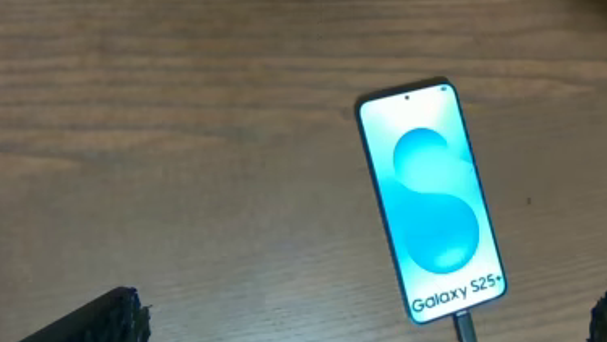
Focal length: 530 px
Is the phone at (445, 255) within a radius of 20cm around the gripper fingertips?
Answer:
no
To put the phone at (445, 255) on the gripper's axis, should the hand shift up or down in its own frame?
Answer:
down
